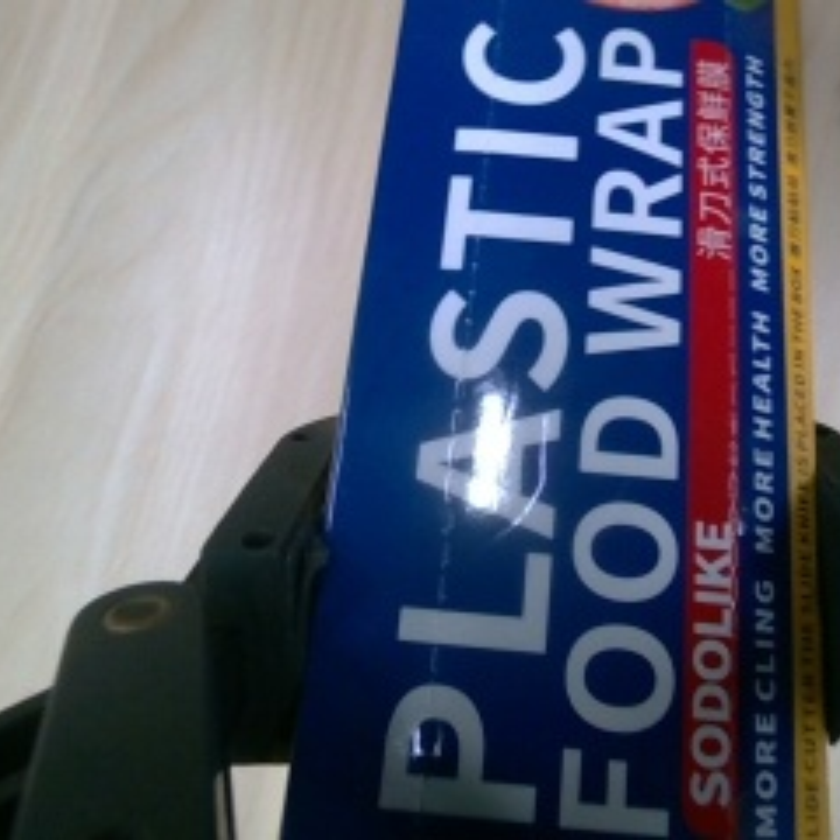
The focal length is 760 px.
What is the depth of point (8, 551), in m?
0.195
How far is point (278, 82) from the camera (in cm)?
21.8
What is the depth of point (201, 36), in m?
0.215
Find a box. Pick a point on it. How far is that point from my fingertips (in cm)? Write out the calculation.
Where the fingertips would meet: pixel (544, 471), depth ≈ 11.4 cm
Box: pixel (565, 684), depth ≈ 8.1 cm
Forward = object depth - fingertip depth = 8.1 - 11.4 = -3.3 cm
Right of the fingertips ≈ -0.1 cm
Down from the fingertips ≈ 2.1 cm
Total distance = sqrt(forward^2 + right^2 + down^2) = sqrt((-3.3)^2 + (-0.1)^2 + 2.1^2) = 3.9 cm
